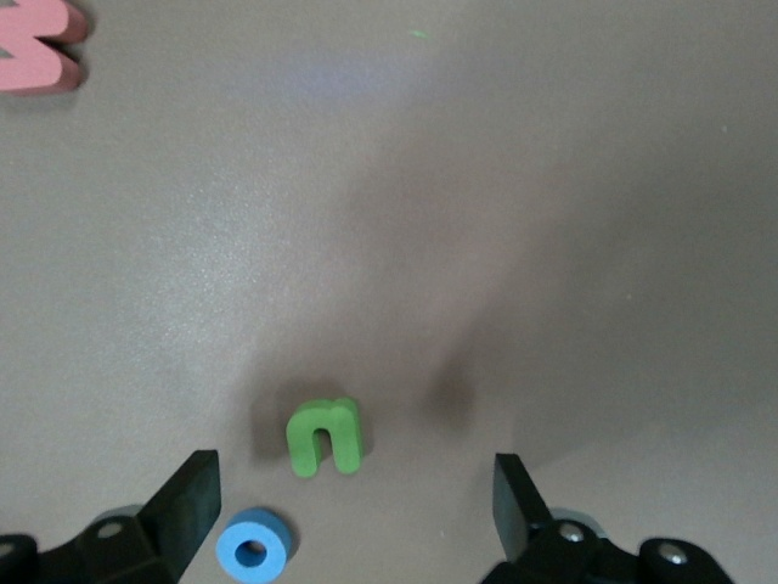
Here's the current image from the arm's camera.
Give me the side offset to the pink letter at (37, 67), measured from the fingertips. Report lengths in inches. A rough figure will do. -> Left: 4 inches.
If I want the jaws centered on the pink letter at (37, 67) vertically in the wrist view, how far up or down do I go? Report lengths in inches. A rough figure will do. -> Up: 5 inches.
